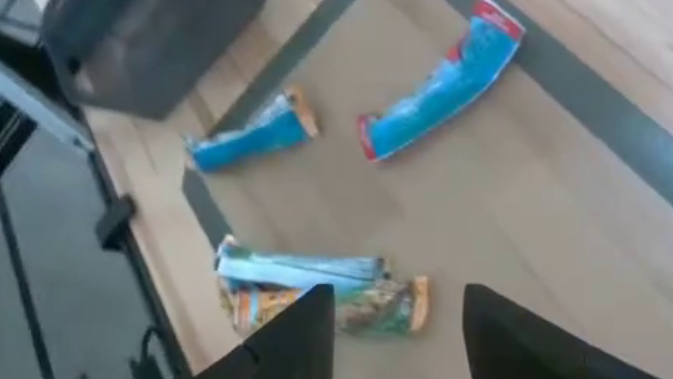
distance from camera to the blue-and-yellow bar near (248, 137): 39.0 centimeters
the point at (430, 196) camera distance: 32.6 centimeters
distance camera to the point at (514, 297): 28.5 centimeters
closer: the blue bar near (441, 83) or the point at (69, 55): The blue bar near (441, 83)
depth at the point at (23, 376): 205.5 centimeters
